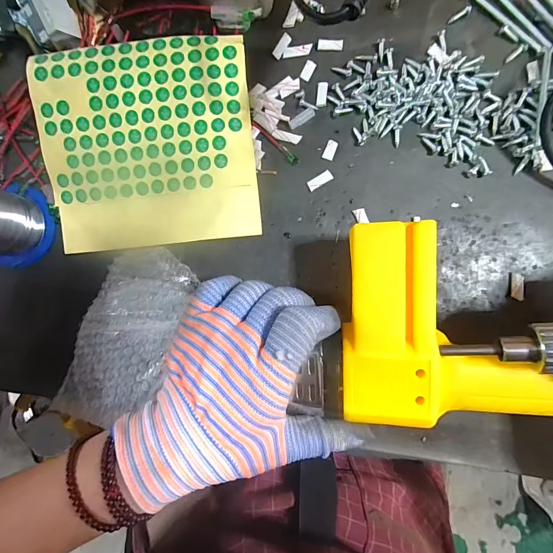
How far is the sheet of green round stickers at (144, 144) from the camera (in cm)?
23.8
